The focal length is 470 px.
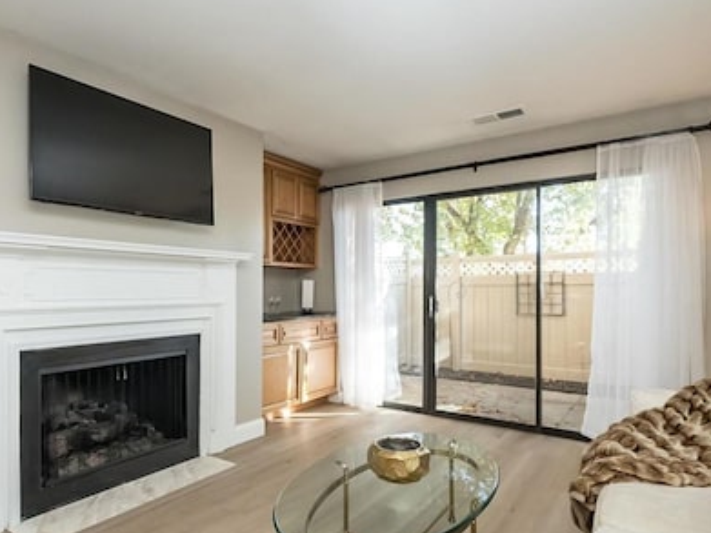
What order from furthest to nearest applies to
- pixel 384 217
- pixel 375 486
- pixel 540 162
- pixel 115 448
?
pixel 384 217 → pixel 540 162 → pixel 115 448 → pixel 375 486

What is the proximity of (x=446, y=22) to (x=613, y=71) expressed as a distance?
1.27m

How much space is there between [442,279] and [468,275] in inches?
9.5

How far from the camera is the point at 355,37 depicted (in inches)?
98.2

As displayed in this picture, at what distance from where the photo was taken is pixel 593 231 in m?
3.89

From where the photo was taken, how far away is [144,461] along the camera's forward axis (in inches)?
109

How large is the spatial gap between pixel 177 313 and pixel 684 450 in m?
2.83

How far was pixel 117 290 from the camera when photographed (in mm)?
2674

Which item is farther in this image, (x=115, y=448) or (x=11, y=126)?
(x=115, y=448)

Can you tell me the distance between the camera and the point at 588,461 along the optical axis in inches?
87.1

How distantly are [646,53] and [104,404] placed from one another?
374 centimetres

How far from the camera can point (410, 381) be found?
4653 millimetres

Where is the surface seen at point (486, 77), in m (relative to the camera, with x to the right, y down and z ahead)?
(0.78, -1.15, 3.03)

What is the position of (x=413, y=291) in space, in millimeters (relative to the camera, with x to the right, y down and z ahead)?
(545, 262, 4675)

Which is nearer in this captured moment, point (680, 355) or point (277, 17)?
point (277, 17)

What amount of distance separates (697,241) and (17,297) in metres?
4.19

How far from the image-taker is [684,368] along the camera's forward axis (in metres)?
3.42

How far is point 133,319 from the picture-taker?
277cm

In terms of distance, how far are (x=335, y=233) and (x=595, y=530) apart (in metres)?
3.63

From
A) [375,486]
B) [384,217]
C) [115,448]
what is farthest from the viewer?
[384,217]

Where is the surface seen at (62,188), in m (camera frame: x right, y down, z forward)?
(-1.59, -0.42, 2.43)

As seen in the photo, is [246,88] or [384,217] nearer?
[246,88]

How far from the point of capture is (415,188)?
464 centimetres
